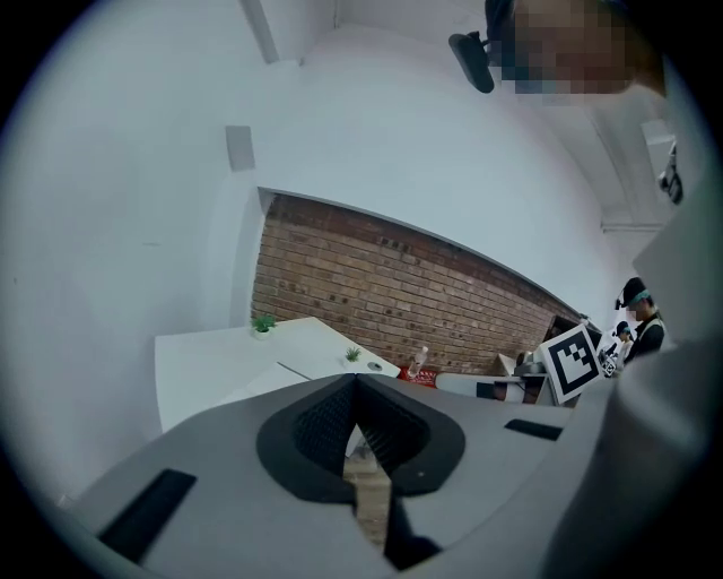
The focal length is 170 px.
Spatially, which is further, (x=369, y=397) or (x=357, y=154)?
(x=357, y=154)

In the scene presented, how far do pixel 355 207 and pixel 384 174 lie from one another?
0.240 m

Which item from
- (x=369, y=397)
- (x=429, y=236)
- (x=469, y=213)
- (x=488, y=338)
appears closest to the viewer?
(x=369, y=397)

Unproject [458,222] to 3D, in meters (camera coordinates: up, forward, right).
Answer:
(0.385, 0.879, 0.563)

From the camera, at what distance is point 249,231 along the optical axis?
31.75 inches

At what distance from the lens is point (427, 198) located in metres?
0.836

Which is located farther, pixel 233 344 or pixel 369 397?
pixel 233 344

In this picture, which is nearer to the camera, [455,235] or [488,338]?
[455,235]

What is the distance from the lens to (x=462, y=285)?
1123mm

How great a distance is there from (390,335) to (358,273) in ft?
1.553

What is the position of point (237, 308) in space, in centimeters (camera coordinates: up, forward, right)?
(-11.7, 86.8, -72.3)

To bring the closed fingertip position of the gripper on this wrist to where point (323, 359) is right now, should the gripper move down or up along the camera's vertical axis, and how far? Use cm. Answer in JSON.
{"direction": "down", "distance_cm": 23.4}

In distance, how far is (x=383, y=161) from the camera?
2.542ft

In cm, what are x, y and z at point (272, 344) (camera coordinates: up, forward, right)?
(-22.9, 63.2, -36.1)

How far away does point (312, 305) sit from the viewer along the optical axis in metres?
1.038

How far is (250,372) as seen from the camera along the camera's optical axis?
1.460 ft

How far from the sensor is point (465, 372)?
127.2 cm

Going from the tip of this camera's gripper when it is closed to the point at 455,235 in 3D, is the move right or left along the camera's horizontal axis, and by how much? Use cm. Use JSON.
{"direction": "right", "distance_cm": 54.1}

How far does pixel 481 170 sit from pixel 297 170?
43.46 inches

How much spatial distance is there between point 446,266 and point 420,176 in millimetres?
595

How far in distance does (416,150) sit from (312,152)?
0.565m

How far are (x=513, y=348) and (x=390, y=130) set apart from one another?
2080mm

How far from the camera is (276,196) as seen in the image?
2.959 ft

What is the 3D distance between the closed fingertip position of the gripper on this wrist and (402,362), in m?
1.212

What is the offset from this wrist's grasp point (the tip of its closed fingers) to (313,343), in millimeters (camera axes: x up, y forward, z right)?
(-200, 638, -228)

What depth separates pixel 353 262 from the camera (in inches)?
40.12

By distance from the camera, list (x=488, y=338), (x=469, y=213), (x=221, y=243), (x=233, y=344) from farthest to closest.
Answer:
1. (x=488, y=338)
2. (x=469, y=213)
3. (x=221, y=243)
4. (x=233, y=344)
